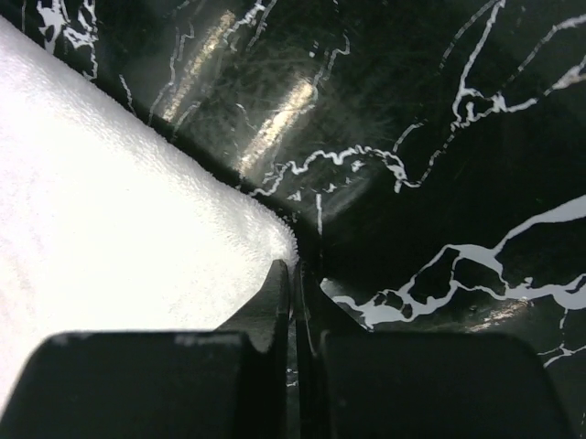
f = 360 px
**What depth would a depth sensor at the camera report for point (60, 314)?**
It's roughly 8.0 inches from the lens.

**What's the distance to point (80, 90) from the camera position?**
It's 6.7 inches away.

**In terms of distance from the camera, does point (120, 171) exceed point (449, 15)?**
yep

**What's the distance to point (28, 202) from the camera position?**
It's roughly 7.4 inches from the lens.

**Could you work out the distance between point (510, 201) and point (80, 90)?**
I'd say 7.6 inches.

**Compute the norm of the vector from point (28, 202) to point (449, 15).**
My estimate is 8.3 inches.

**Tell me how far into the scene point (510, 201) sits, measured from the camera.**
That's 4.8 inches.

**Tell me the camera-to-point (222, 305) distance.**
Around 6.8 inches.

